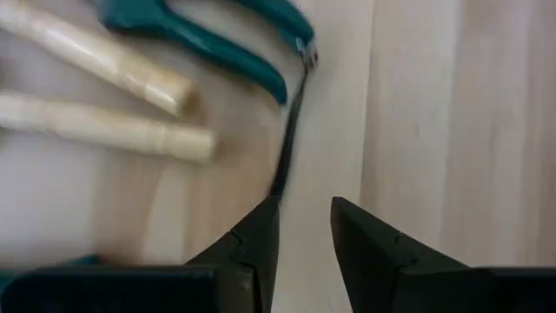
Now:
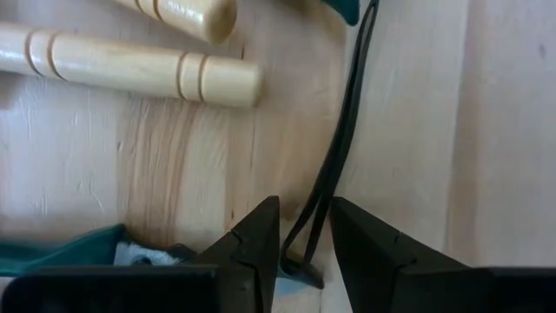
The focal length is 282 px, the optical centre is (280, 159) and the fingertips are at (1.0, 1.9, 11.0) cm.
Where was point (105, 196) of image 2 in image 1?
[82, 229]
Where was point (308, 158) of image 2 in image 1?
[252, 201]
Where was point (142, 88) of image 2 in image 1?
[123, 144]
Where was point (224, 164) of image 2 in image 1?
[185, 207]
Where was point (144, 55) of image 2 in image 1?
[125, 120]
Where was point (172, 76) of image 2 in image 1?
[147, 136]
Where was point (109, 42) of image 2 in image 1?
[99, 110]
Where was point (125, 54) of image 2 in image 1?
[111, 119]
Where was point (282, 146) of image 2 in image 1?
[232, 192]
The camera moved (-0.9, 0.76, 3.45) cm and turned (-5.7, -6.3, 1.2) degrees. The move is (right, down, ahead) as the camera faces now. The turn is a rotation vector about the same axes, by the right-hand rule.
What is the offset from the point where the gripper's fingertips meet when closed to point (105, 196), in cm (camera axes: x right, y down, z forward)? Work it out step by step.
In image 1: (82, 229)
Lens distortion: small
Without the rotation = (82, 229) rotated by (5.7, 6.3, -1.2) degrees = (129, 200)
Disparity in x = 129 - 105 = 24 px
Pixels from centre = 129 - 280 = -151 px
Depth = (focal length · move right - pixels from centre · move ahead) / disparity = (282 · (-0.9) - (-151) · 3.45) / 24 = (-253.8 - (-520.95)) / 24 = 267.15 / 24 = 11.1 cm
Right of the camera = (x - centre x) · depth / focal length = (105 - 280) · 11.1 / 282 = -6.9 cm
Down from the camera = (y - centre y) · depth / focal length = (196 - 159) · 11.1 / 282 = 1.5 cm
Offset = (right, down, depth) - fingertips = (-6.9, 1.5, 11.1) - (1.0, 1.9, 11.0) = (-7.9, -0.4, 0.1) cm
Would closing now pinch that exact spot? no
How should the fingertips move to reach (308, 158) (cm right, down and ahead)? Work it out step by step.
In image 1: (252, 201)
Lens distortion: small
Without the rotation = (252, 201) rotated by (5.7, 6.3, -1.2) degrees = (284, 173)
Disparity in x = 284 - 308 = -24 px
Pixels from centre = 284 - 280 = 4 px
Depth = (focal length · move right - pixels from centre · move ahead) / disparity = (282 · (-0.9) - 4 · 3.45) / (-24) = (-253.8 - 13.8) / (-24) = -267.6 / (-24) = 11.2 cm
Right of the camera = (x - centre x) · depth / focal length = (308 - 280) · 11.2 / 282 = 1.1 cm
Down from the camera = (y - centre y) · depth / focal length = (158 - 159) · 11.2 / 282 = 0.0 cm
Offset = (right, down, depth) - fingertips = (1.1, 0.0, 11.2) - (1.0, 1.9, 11.0) = (0.1, -1.9, 0.2) cm
Would closing now pinch that exact spot? maybe
